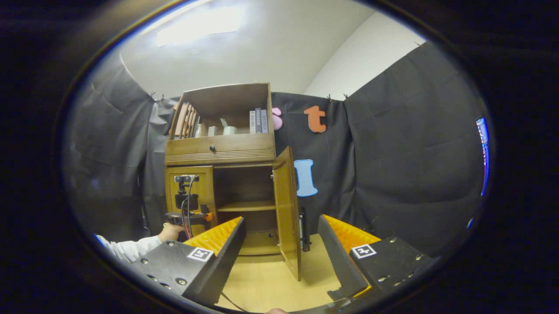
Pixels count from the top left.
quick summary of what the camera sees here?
A gripper with orange-lined jaws faces a wooden cabinet with one door open, with dark fabric hung around it, colored letter shapes on the fabric and a person's arm at the left.

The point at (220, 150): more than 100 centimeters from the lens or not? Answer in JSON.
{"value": false}

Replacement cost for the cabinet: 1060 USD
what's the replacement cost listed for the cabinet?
The listed replacement cost is 1060 USD.

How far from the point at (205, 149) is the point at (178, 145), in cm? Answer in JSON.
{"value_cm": 15.6}

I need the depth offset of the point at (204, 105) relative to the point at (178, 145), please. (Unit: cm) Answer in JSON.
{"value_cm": 24.3}

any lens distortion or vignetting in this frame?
Yes, it's a strong fisheye view with black, vignetted corners.

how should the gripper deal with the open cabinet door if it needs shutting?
Push gently on the door near its free edge and swing it slowly on its hinges, keeping clear of the person's hand.

